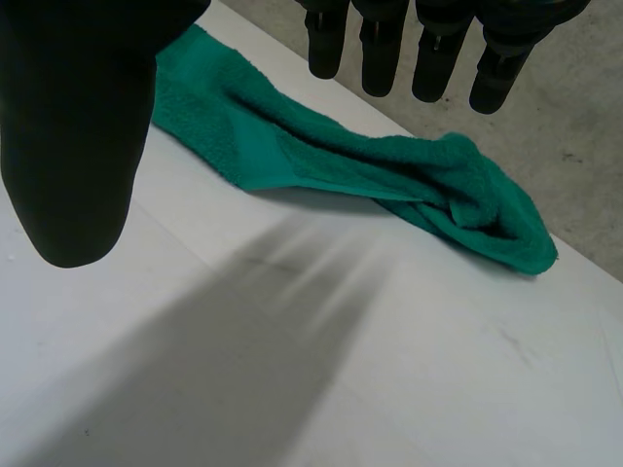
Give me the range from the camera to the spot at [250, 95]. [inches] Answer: 15.0 inches
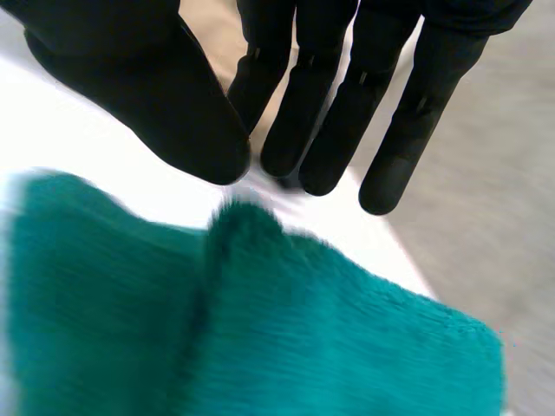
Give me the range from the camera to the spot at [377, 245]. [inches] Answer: 23.8 inches
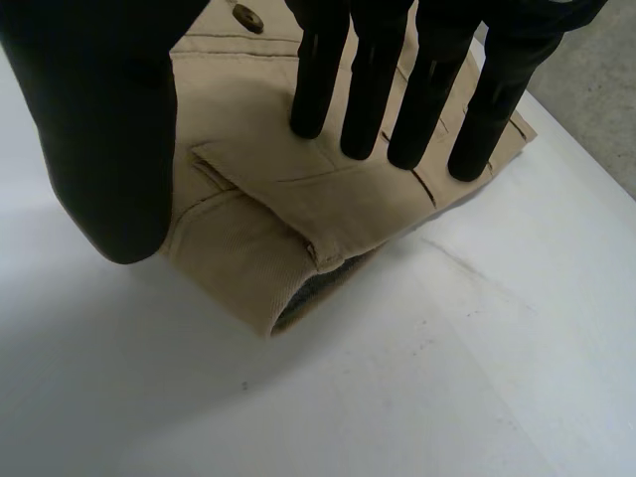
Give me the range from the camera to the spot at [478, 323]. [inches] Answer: 7.4 inches
